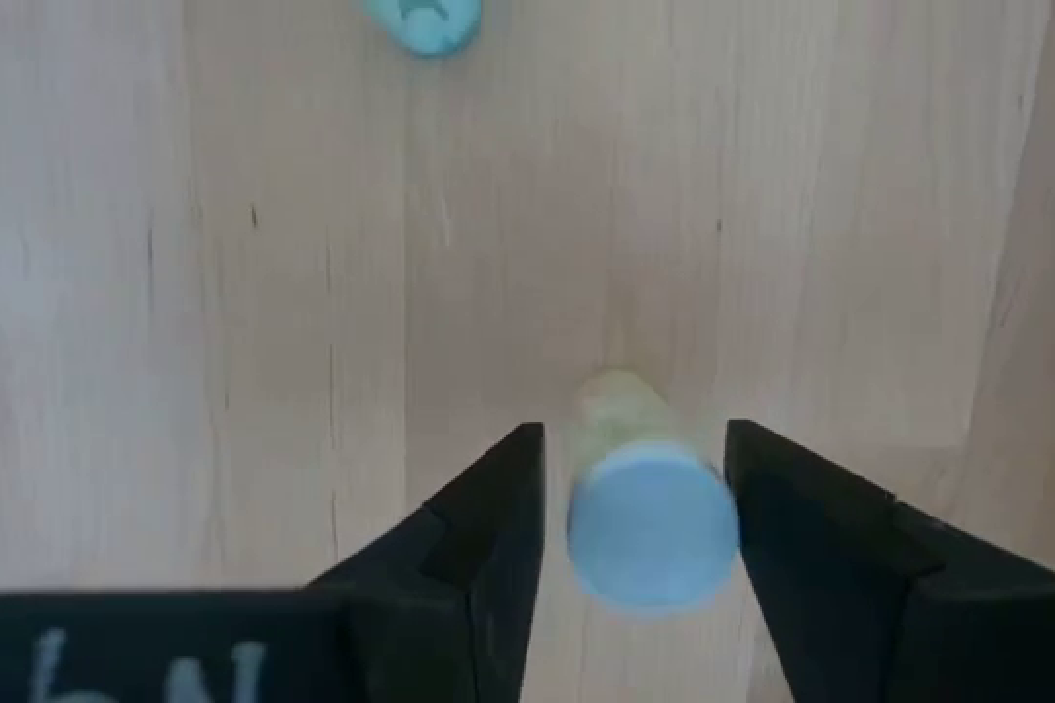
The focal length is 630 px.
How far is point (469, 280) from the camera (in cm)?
14.6
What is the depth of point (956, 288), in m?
0.15
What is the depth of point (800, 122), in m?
0.14
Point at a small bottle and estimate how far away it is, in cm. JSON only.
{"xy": [649, 518], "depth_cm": 9.0}
